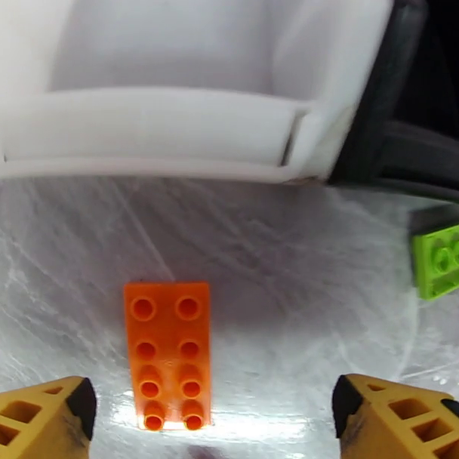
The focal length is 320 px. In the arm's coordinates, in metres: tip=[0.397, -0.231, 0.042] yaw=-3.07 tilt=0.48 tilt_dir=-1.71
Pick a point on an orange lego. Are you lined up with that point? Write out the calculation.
Orange lego: at (168, 355)
Where the gripper would land: (215, 367)
Gap right in the picture ~ -0.018 m
Gap up in the picture ~ 0.005 m
Picture right, in the arm's axes = (cos(yaw), sin(yaw)) = (cos(-3.07), sin(-3.07)) = (-0.997, -0.072)
Picture up, in the arm's axes = (-sin(yaw), cos(yaw)) = (0.072, -0.997)
Move = gap right * picture right + gap up * picture up = -0.018 * (-0.997, -0.072) + 0.005 * (0.072, -0.997) = (0.018, -0.004) m
Target = tip + move = (0.397, -0.231) + (0.018, -0.004) = (0.415, -0.235) m
Distance to move = sqrt(0.018**2 + (-0.004)**2) = 0.018 m
Lined up (within 0.02 m)? 0.018 < 0.02, so yes
